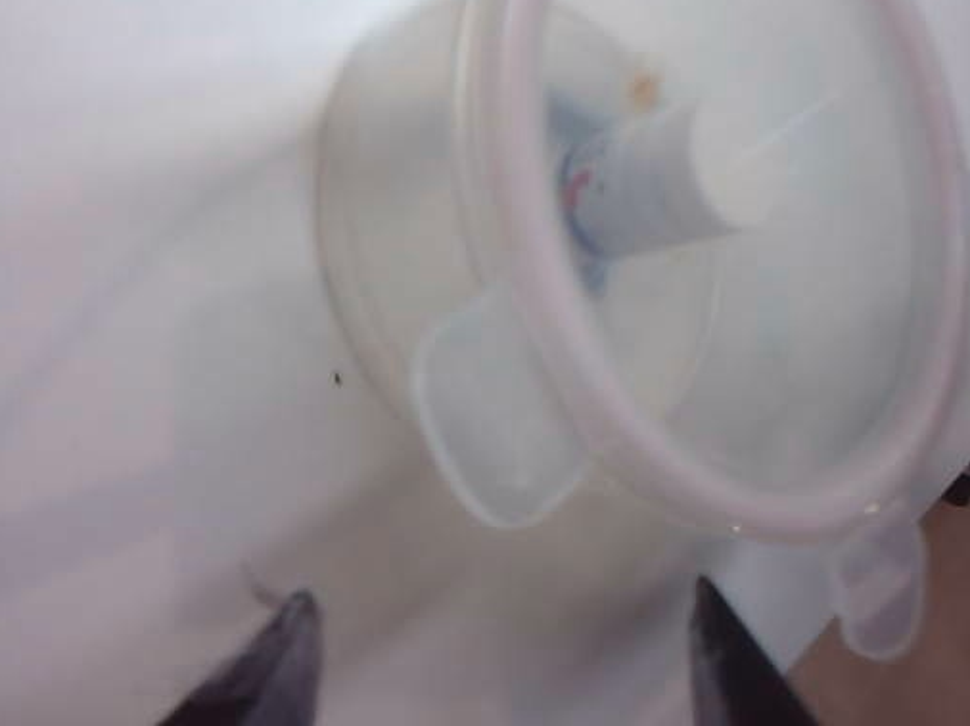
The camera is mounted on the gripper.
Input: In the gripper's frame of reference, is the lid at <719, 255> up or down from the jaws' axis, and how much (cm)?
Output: 6.1cm down
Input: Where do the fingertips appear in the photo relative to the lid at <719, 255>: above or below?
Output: below
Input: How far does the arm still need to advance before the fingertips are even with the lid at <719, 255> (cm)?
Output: 19.9cm
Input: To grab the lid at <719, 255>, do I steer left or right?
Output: right
